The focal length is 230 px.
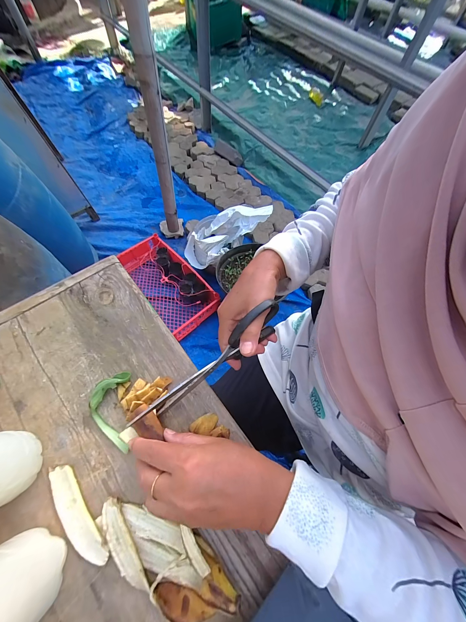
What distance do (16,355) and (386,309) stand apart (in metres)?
0.415

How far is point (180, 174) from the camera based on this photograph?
162.7 cm

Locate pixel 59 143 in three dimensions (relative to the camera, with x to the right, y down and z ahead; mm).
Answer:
(-1324, -1278, 1753)

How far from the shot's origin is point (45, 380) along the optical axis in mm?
280

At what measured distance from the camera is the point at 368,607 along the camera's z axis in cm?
16.5

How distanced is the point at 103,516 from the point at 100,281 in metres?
0.277

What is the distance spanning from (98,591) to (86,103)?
9.783ft

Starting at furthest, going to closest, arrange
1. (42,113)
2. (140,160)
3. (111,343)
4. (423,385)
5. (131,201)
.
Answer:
(42,113) > (140,160) > (131,201) > (111,343) > (423,385)

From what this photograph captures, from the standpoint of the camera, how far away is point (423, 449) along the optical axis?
0.541 ft

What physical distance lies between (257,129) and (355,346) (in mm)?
2140

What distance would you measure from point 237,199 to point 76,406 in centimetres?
149.1

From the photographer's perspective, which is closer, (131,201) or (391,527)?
(391,527)

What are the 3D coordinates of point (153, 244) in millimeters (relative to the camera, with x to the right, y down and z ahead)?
(-418, -346, 1202)

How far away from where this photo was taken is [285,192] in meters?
1.527

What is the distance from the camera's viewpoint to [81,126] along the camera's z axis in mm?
1849

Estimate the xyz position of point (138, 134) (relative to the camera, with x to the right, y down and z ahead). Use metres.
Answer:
(-0.748, -1.401, 1.823)

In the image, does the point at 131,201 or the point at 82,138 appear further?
the point at 82,138

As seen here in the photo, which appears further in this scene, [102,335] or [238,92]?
[238,92]

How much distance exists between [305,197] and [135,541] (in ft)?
5.496

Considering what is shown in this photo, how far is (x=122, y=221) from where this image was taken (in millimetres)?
1395

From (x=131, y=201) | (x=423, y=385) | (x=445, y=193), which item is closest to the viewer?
(x=445, y=193)

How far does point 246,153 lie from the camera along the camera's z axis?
1701mm

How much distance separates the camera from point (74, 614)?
204 millimetres
